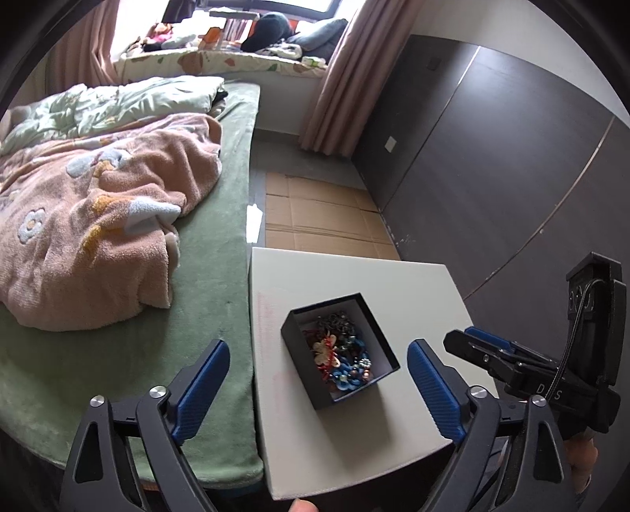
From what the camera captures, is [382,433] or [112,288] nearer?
[112,288]

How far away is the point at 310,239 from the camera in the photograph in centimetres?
107.7

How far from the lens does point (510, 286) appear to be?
61.4 cm

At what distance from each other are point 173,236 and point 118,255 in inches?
3.44

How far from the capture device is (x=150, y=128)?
444 millimetres

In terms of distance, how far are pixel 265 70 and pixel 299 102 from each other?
1.109 ft

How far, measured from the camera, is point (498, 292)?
26.07 inches

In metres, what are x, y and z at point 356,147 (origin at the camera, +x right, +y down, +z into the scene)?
(0.307, -0.974, 1.673)

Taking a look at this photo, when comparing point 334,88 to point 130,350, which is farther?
point 334,88

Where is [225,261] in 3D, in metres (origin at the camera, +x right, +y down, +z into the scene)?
(-0.136, -0.019, 0.346)

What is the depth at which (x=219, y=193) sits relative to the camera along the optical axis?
43.2cm

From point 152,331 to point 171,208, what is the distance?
0.177 meters

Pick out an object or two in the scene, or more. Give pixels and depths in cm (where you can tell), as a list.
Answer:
- dark panelled wall [492,177]: 67.0 cm
- white table [394,284]: 43.2 cm
- open black box [293,339]: 27.1 cm
- green sheet [205,299]: 29.7 cm
- pale quilt [118,106]
- pink fleece blanket [99,221]

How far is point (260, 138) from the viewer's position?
151.4 centimetres

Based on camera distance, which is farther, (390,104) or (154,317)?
(390,104)

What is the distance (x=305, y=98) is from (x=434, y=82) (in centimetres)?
85.4

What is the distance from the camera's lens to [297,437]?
23.0 centimetres

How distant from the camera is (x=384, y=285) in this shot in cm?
42.2
